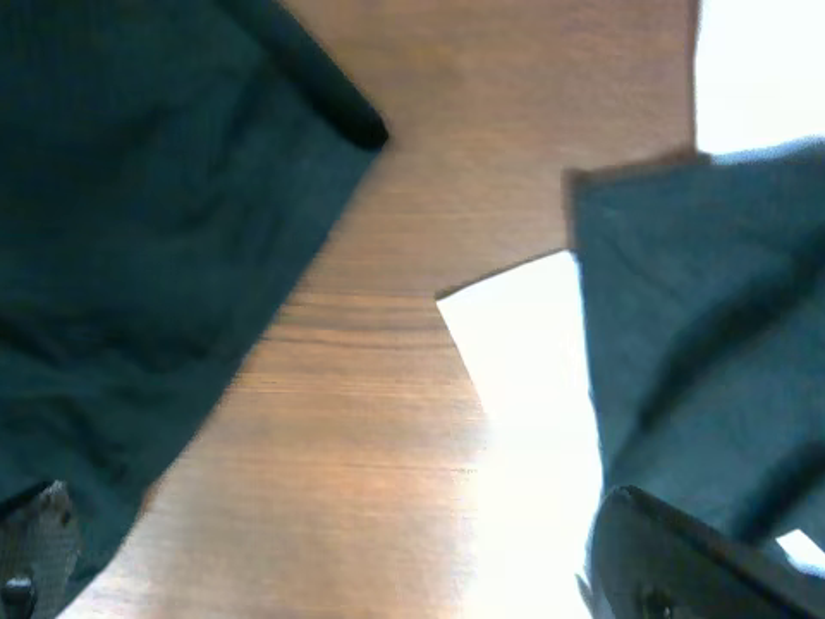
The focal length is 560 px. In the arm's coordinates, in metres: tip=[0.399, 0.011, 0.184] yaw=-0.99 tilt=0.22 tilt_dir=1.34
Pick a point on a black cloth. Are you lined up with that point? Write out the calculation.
Black cloth: at (78, 164)
Where the gripper would land: (396, 274)
Gap right in the image ≈ -0.166 m
Gap up in the image ≈ 0.053 m
Image right, in the arm's axes = (cos(yaw), sin(yaw)) = (cos(-0.99), sin(-0.99)) = (0.549, -0.836)
Image up, in the arm's axes = (-sin(yaw), cos(yaw)) = (0.836, 0.549)
Move = gap right · image right + gap up · image up = -0.166 · (0.549, -0.836) + 0.053 · (0.836, 0.549) = (-0.047, 0.168) m
New position = tip + move = (0.399, 0.011) + (-0.047, 0.168) = (0.352, 0.179) m
Distance to move = √((-0.047)² + 0.168²) = 0.174 m
Lined up (within 0.02 m)? 0.174 ≥ 0.02, so no
